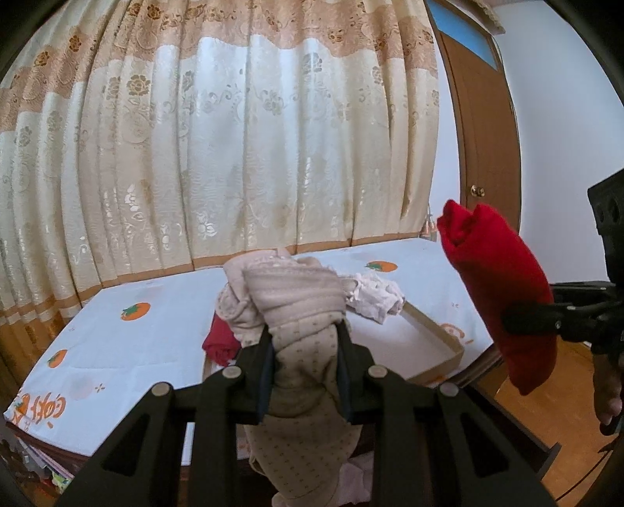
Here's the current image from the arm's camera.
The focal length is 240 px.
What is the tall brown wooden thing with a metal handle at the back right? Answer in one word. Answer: Door
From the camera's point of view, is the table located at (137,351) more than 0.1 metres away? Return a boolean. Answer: true
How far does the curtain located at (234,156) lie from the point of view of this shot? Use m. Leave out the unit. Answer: 0.576
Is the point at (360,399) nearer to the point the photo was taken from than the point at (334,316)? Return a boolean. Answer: true
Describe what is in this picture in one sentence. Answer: A black gripper holds a pale dotted bundle of cloth in front of a covered table, while another gripper on the right holds a red bundle, with patterned drapes and a wooden door behind.
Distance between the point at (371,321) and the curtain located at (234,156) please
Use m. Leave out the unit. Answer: 0.530
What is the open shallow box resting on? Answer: It is resting on a table covered with a white cloth printed with orange fruit.
